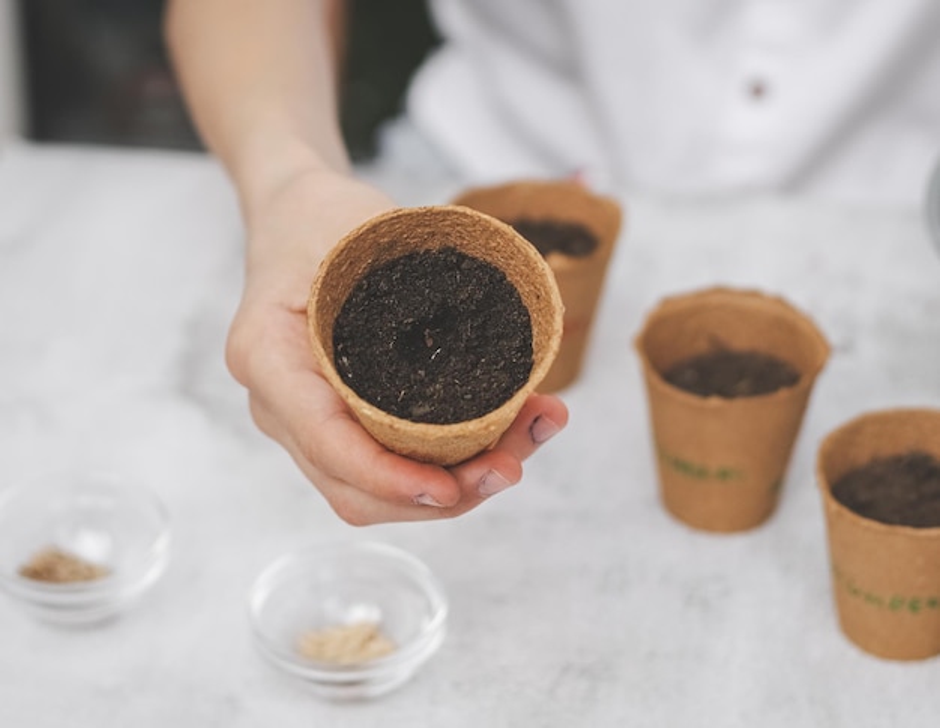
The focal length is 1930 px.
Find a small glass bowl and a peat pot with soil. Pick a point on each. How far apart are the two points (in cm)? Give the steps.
Small glass bowl: at (349, 604), depth ≈ 72.1 cm
Peat pot with soil: at (434, 329), depth ≈ 61.8 cm
Offset in the image plane ≈ 10.7 cm
Depth offset = 72.1 − 61.8 = 10.3 cm
Straight-line distance = √(offset in the image plane² + depth offset²) = √(10.7² + 10.3²) = 14.9 cm
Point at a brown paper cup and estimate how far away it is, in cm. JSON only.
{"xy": [419, 239], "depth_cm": 61.6}
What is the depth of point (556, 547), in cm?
74.7
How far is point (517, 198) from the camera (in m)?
0.85
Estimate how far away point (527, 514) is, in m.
0.76
